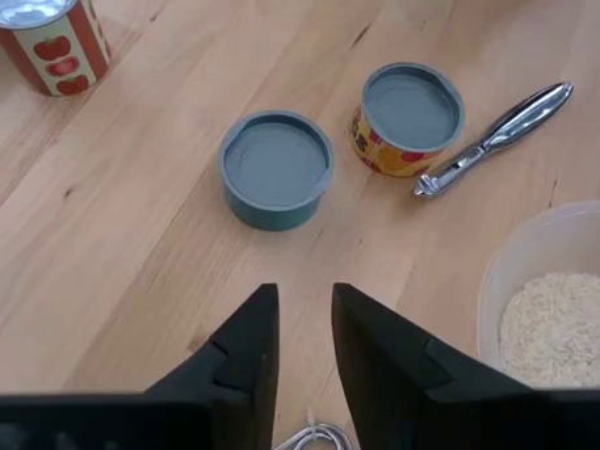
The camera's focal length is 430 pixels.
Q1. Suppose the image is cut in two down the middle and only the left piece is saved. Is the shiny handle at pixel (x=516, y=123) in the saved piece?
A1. no

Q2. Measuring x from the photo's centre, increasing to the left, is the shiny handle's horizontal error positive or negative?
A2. negative

